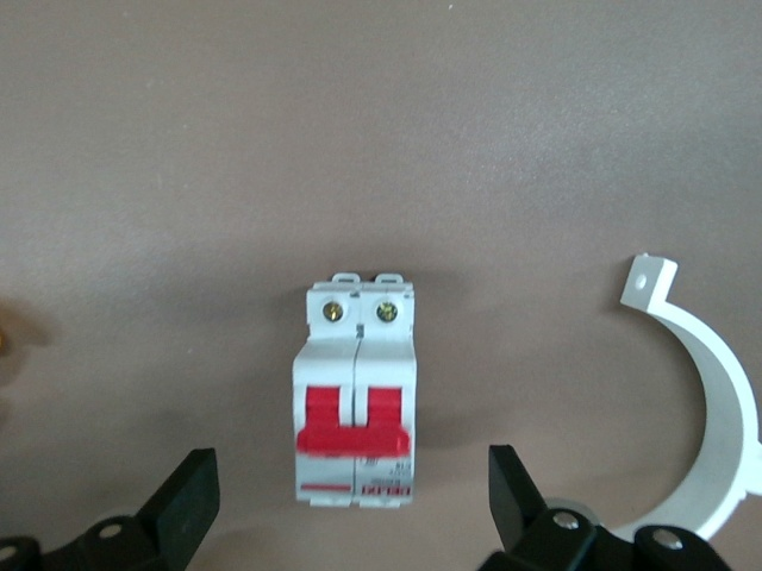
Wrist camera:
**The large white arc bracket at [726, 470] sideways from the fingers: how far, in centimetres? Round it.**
right: 15 cm

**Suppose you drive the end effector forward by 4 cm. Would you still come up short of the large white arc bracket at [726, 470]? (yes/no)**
no

